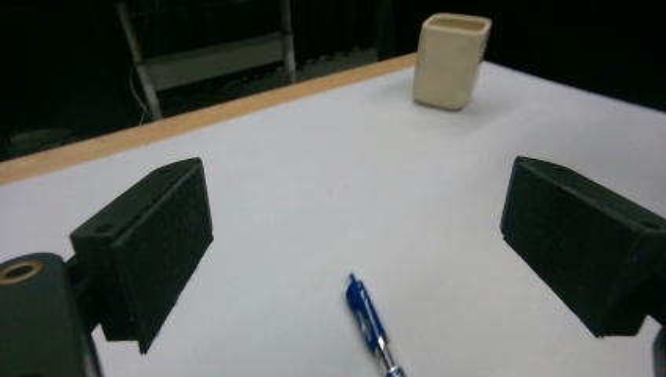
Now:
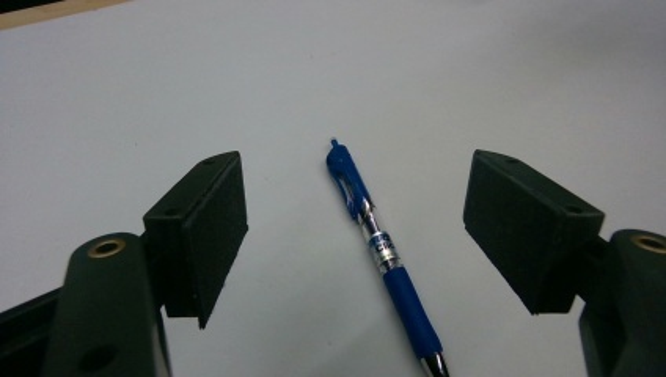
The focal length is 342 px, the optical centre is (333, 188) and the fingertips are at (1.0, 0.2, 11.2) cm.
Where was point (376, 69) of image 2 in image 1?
[385, 198]
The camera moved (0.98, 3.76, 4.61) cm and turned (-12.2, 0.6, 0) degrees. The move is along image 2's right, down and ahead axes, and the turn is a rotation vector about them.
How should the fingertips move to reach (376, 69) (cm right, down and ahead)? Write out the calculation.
Match in image 1: (385, 198)
Lens distortion: small
Without the rotation = (385, 198) rotated by (12.2, -0.6, 0) degrees = (382, 124)
Parallax in y = 124 - 69 = 55 px
Pixels from centre = 124 - 188 = -64 px
Depth = (focal length × move down - pixels from centre × move ahead) / parallax = (342 × 3.76 - (-64) × 4.61) / 55 = (1285.92 - (-295.04)) / 55 = 1580.96 / 55 = 28.7 cm
Right of the camera = (x - centre x) × depth / focal length = (376 - 333) × 28.7 / 342 = 3.6 cm
Down from the camera = (y - centre y) × depth / focal length = (69 - 188) × 28.7 / 342 = -10.0 cm
From the fingertips = (right, down, depth) - fingertips = (3.6, -10.0, 28.7) - (1.0, 0.2, 11.2) = (2.6, -10.2, 17.5) cm
Between the fingers? no
